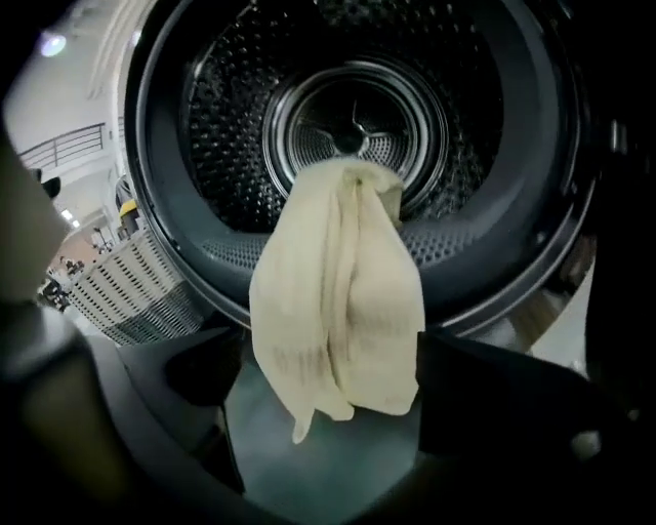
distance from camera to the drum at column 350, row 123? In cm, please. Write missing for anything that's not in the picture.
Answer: 36.6 cm
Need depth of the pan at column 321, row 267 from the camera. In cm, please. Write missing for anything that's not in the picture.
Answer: missing
